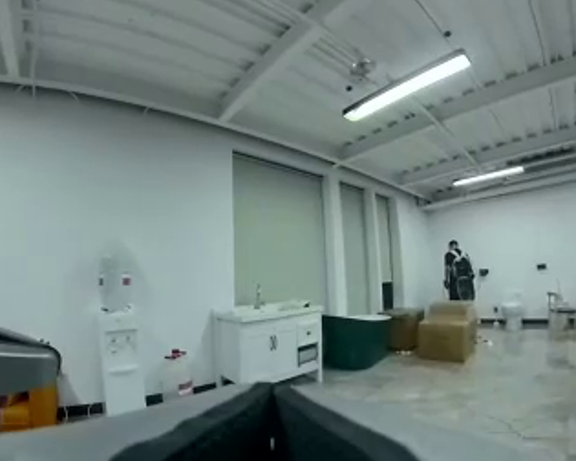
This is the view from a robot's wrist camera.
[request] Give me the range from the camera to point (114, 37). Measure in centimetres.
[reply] 170 cm
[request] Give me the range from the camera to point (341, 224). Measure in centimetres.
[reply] 413 cm
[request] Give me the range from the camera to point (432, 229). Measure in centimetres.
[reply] 580 cm
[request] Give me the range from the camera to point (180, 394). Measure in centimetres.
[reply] 201 cm
